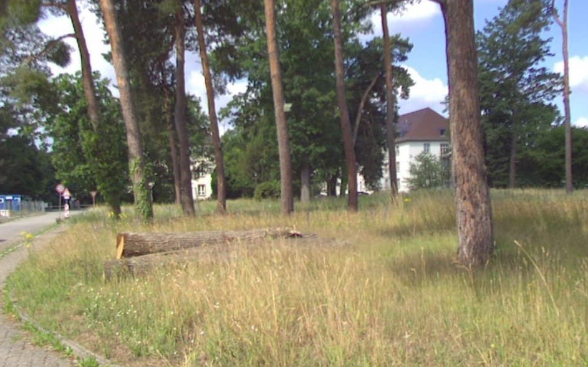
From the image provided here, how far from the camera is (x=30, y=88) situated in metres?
24.2

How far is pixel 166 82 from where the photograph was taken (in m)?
37.8

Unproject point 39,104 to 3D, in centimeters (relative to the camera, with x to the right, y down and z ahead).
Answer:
(-1281, -384, 3103)

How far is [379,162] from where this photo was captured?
7084 cm

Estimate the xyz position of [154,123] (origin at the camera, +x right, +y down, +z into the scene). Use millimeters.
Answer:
(-8063, -3408, 35800)

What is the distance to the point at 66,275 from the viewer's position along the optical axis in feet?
32.7

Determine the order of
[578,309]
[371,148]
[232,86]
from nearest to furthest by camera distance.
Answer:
1. [578,309]
2. [232,86]
3. [371,148]

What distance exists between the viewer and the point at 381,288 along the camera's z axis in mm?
6425

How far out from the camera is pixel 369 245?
1043cm

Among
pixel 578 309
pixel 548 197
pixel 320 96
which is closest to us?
pixel 578 309

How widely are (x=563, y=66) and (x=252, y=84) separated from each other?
95.8 feet

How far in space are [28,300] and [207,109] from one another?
77.2ft

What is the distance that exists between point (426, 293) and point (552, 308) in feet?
4.19

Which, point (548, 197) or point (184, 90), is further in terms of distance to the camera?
point (184, 90)

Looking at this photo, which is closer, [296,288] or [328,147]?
[296,288]

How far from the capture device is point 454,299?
5.95 meters

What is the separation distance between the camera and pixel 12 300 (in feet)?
28.0

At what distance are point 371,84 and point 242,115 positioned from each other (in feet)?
52.9

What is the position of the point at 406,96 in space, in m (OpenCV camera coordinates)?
(12.79, -9.63, 71.57)

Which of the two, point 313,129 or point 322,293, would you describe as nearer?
point 322,293

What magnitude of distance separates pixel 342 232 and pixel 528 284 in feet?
24.7

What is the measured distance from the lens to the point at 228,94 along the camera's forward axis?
1339 inches

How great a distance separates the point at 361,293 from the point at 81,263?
6262 millimetres
